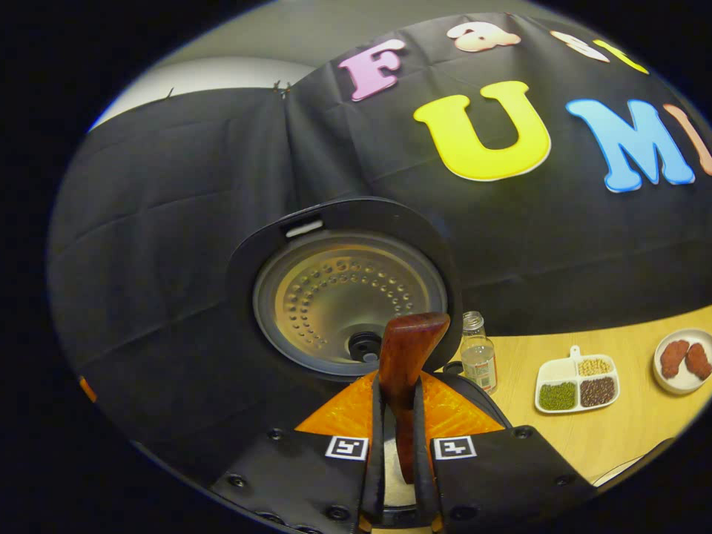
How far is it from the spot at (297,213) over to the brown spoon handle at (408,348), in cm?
13.6 cm

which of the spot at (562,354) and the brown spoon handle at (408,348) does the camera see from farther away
the spot at (562,354)

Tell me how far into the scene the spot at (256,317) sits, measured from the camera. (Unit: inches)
8.4 in

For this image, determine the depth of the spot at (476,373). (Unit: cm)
35.4 cm

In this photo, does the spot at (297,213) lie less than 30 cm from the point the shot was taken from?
yes

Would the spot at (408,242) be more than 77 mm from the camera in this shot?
yes

